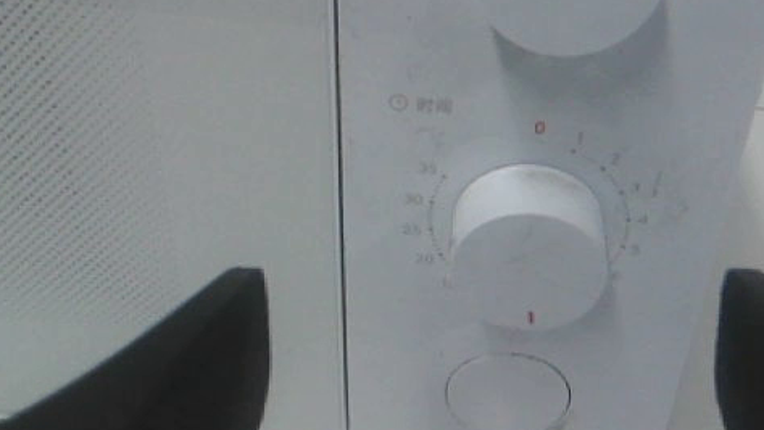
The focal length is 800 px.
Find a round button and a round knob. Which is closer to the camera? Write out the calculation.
Round button: at (505, 395), depth ≈ 23.0 cm
Round knob: at (531, 248), depth ≈ 18.0 cm
Compare the depths: 18.0 < 23.0
Answer: round knob
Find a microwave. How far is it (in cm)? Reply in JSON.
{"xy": [402, 36], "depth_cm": 17.3}
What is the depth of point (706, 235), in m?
0.198
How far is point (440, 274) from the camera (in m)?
0.208
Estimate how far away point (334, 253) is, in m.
0.206
